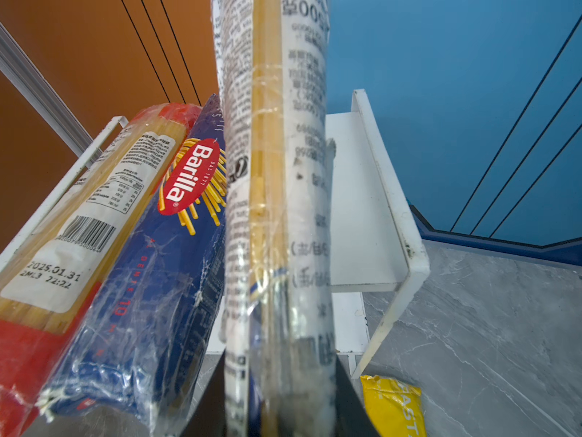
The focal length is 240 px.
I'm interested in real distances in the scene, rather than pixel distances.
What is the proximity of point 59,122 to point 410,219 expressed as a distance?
823 millimetres

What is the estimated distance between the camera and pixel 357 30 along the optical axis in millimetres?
322

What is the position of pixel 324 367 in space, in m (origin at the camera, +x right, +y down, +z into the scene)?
(0.008, 0.035, 0.063)

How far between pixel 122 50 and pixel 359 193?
0.51 meters

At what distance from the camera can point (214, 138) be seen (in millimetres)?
208

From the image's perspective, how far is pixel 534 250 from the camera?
1.677ft

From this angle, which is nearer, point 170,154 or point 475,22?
point 170,154

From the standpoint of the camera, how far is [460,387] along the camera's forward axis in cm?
39.9

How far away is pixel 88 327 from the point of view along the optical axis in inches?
4.58

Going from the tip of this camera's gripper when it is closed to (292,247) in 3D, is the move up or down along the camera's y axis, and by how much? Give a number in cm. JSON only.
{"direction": "up", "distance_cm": 4.1}

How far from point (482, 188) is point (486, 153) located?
7.4 cm

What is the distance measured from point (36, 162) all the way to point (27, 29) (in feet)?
0.89

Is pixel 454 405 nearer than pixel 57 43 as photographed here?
Yes

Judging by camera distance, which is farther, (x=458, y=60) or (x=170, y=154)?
(x=458, y=60)

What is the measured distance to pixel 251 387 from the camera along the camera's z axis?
0.195ft

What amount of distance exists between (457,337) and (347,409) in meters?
0.49

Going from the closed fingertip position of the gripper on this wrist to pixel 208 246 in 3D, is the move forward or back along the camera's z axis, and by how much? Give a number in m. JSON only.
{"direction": "forward", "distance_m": 0.053}

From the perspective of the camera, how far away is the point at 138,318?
0.12 metres

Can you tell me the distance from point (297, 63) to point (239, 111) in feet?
0.08

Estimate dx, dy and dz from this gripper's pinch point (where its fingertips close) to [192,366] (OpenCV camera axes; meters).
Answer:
(-0.047, 0.023, 0.030)

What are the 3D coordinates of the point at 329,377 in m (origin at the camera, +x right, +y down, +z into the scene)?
(0.009, 0.037, 0.063)

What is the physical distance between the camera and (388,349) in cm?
43.9

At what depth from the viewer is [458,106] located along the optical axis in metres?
0.36

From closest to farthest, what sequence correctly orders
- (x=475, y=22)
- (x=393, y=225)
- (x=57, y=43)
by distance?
(x=393, y=225), (x=475, y=22), (x=57, y=43)

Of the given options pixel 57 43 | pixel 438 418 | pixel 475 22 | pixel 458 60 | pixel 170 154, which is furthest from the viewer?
pixel 57 43

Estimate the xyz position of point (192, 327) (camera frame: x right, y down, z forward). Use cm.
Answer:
(-5.1, 5.2, 12.6)

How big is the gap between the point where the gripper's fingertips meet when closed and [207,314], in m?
0.06
